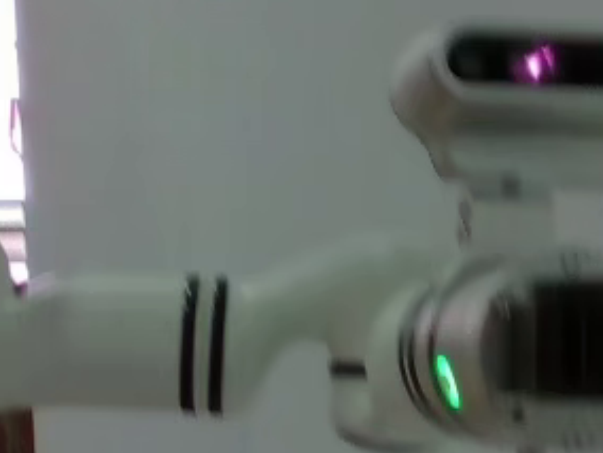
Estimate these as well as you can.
How far away does pixel 151,141 sit from the point where this was shot? (in mm) Number only. 746
what depth is pixel 54,30 at
(in mm) Number only. 740
Depth estimate for pixel 204,430, please. (in mm) Number only. 770
What's the distance from my viewpoint to pixel 100,254? (in mm) Number only. 756
Farther one, pixel 147,373 or pixel 330,215? pixel 330,215
How far does the camera sit from pixel 283,75? (in mm) Number only. 737
How much distance lies between pixel 151,141 and pixel 283,75, point to point? (in mm) Number only. 85
